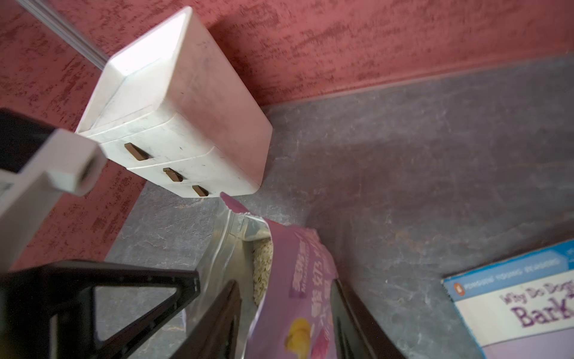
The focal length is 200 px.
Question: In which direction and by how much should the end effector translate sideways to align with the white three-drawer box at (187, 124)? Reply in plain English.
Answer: It comes to 14.5 cm left.

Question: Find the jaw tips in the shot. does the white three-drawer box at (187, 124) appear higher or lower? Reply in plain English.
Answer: The white three-drawer box at (187, 124) is higher in the shot.

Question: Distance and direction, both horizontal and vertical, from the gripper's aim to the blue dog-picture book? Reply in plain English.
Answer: Go 24.8 cm right and 12.6 cm down.

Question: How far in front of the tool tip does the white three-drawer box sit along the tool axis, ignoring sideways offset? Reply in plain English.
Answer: Approximately 23.5 cm.

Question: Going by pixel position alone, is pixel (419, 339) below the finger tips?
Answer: Yes.

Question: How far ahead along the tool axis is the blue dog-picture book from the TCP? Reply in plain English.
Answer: 7.7 cm forward.

